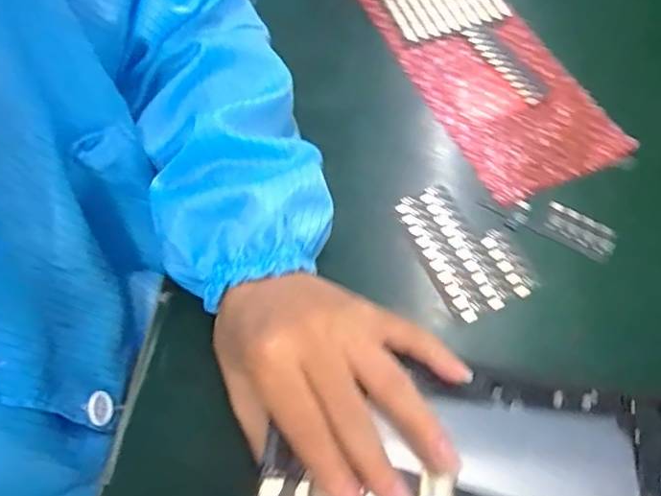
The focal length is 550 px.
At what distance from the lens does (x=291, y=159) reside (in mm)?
326

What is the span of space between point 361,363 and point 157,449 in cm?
38.3

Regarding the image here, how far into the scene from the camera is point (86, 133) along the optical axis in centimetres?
29.9

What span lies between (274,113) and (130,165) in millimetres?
90

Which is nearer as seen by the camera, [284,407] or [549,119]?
[284,407]

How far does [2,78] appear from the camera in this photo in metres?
0.255

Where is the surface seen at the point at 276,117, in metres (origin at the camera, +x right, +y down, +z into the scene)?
(-0.033, -0.082, 0.351)

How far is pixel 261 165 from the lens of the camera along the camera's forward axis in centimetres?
32.8

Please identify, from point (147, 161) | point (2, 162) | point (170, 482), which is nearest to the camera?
point (2, 162)

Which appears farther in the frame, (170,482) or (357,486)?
(170,482)

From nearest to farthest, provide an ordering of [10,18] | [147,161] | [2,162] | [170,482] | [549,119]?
[10,18] < [2,162] < [147,161] < [549,119] < [170,482]

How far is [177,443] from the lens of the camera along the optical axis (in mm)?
569

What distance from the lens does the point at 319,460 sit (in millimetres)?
249

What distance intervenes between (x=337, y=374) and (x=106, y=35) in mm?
209

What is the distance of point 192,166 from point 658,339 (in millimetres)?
304

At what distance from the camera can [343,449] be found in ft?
0.821

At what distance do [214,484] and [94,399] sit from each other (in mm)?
249

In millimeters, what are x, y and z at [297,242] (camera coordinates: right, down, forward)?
(-18, -3, 311)

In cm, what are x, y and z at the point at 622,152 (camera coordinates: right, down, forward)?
(21.3, -7.0, 38.6)

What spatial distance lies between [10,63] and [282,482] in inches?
8.61

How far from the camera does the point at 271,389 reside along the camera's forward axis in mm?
248

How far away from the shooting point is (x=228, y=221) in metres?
0.301

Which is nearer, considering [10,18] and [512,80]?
[10,18]
